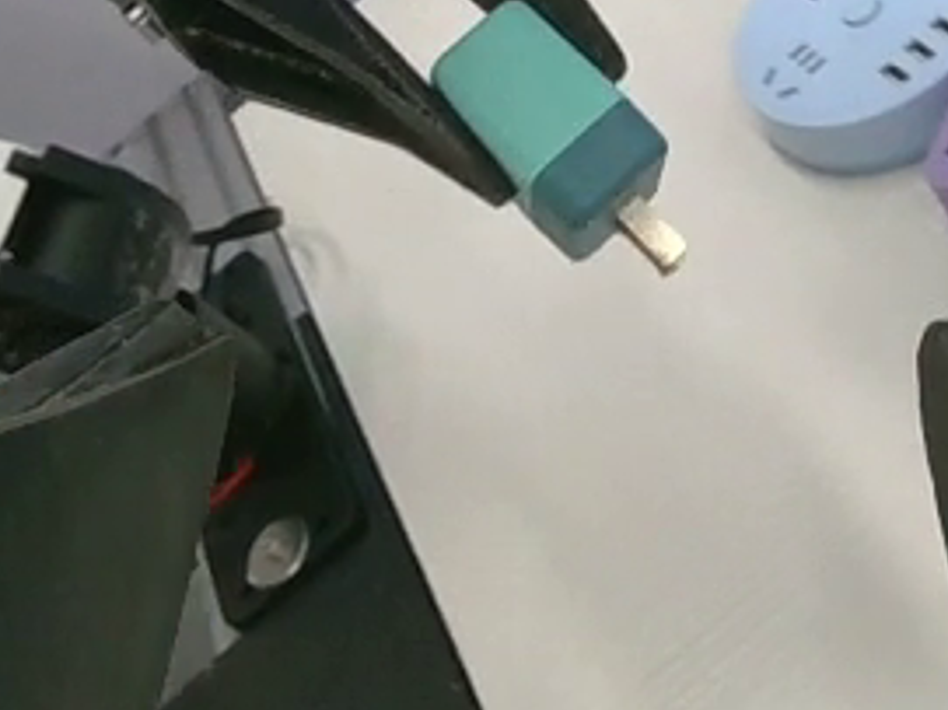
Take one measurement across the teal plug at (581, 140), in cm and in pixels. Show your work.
True span ≈ 3.0 cm
Edge pixels: (519, 203), (625, 96)
Span in pixels = √((625 − 519)² + (203 − 96)²) = 151 px
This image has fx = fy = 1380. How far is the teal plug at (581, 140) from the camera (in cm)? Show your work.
Depth = focal length × true span / span in pixels = 1380 × 3.0 / 151 = 27.4 cm
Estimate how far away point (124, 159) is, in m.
0.828
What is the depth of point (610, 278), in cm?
54.0
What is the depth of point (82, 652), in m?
0.109
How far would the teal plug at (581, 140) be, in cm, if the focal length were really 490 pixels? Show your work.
Depth = focal length × true span / span in pixels = 490 × 3.0 / 151 = 9.7 cm
